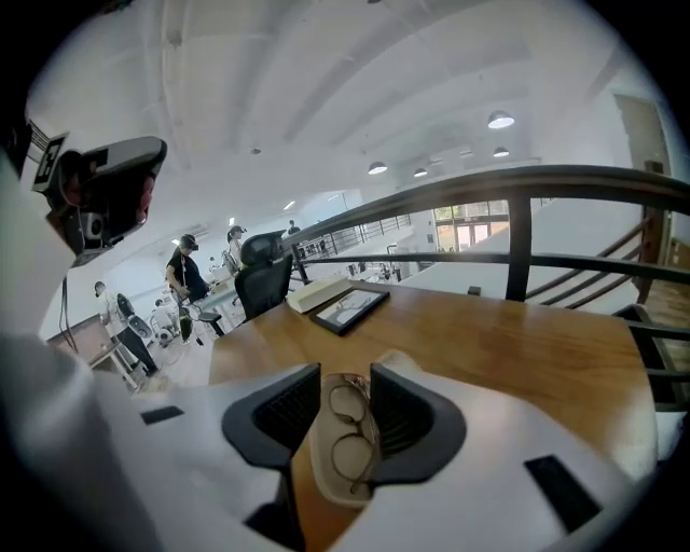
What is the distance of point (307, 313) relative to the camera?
51.2 centimetres

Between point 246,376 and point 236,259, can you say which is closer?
point 246,376

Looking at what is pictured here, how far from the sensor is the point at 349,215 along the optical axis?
2.239 feet

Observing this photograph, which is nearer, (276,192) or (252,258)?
(252,258)

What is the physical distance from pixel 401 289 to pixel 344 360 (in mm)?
280

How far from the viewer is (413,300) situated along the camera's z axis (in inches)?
15.68

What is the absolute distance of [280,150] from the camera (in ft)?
11.146

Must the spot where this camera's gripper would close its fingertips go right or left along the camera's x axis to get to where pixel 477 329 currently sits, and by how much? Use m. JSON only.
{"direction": "right", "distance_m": 0.242}

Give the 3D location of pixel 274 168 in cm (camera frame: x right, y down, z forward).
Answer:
(-182.2, -294.6, 355.8)

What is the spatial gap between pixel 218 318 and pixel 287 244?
2.540 feet

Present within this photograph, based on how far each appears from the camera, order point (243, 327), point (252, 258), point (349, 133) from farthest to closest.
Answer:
point (349, 133) → point (252, 258) → point (243, 327)

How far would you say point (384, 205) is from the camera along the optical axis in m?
0.537

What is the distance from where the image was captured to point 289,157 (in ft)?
11.847

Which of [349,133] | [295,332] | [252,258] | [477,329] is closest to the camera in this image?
[477,329]

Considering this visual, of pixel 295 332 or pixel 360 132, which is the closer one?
pixel 295 332

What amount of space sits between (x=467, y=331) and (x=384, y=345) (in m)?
0.154

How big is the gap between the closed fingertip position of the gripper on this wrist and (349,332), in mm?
261

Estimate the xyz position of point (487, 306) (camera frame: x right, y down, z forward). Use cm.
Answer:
(29.9, 5.2, 27.5)

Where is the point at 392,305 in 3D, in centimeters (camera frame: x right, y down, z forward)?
(12.3, 6.0, 40.5)

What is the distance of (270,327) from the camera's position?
1.628 feet

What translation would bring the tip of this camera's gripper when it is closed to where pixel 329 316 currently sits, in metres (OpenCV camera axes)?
(-0.034, 0.040, 0.328)

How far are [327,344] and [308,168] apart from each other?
5064 mm

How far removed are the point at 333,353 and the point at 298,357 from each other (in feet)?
0.271

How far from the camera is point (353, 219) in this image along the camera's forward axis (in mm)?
673

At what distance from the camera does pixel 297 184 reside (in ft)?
13.401

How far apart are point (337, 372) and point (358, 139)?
5524 millimetres

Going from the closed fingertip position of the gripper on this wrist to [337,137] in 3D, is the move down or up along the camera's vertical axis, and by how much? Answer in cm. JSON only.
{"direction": "up", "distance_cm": 398.2}
